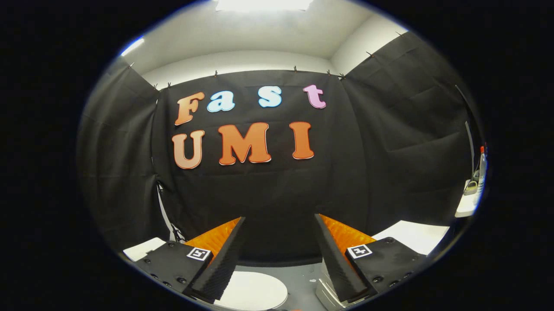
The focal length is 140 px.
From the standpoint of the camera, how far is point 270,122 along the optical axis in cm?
107.6

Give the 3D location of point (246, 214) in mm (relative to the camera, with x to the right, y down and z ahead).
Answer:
(-279, 494, 1040)

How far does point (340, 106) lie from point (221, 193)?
138.9 cm

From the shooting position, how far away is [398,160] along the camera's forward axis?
0.866m

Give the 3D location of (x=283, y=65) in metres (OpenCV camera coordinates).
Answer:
(0.019, -1.382, 1.390)

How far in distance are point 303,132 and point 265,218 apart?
0.858 metres

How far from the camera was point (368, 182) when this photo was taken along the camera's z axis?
1168 mm

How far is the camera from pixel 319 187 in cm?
110.8

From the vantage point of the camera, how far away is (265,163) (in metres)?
1.063

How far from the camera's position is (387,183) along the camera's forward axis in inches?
39.04

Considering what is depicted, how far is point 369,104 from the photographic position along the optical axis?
42.00 inches

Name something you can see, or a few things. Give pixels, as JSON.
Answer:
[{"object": "grey floor", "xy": [301, 274]}, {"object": "clear bottle", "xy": [481, 172]}, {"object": "toilet lid", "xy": [255, 290]}]

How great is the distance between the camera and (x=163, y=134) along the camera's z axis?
946 mm

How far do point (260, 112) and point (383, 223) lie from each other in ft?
5.495

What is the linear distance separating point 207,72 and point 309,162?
5.050 ft
